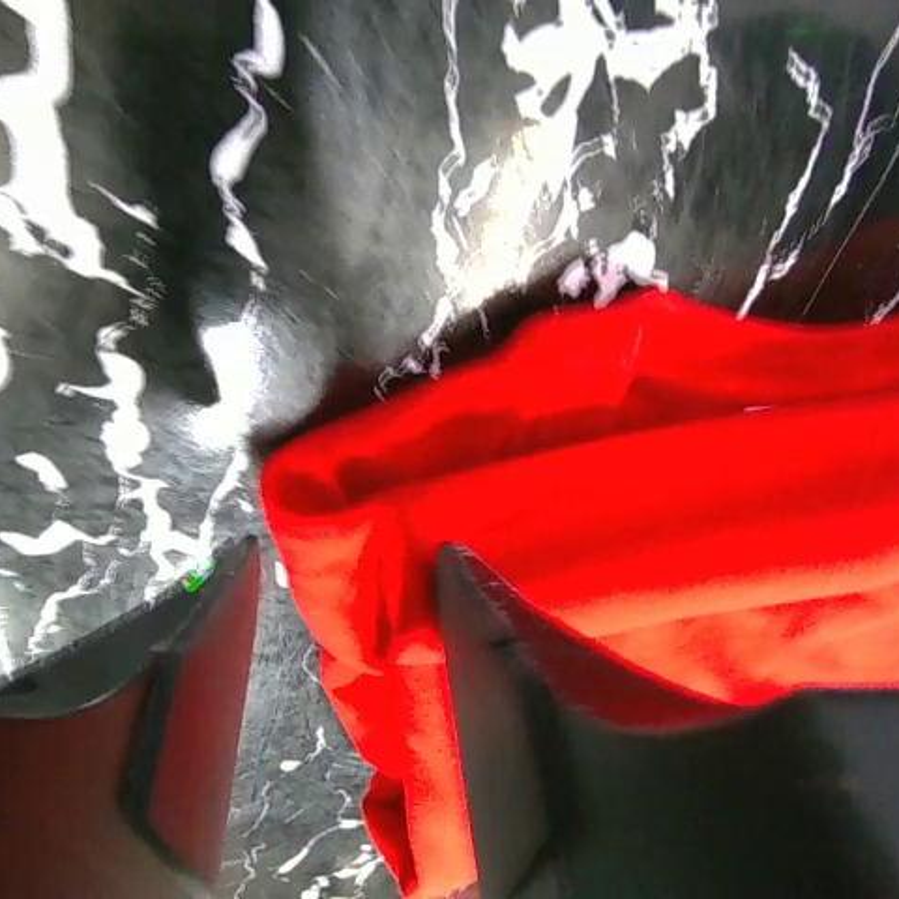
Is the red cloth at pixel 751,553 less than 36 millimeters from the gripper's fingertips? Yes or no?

No

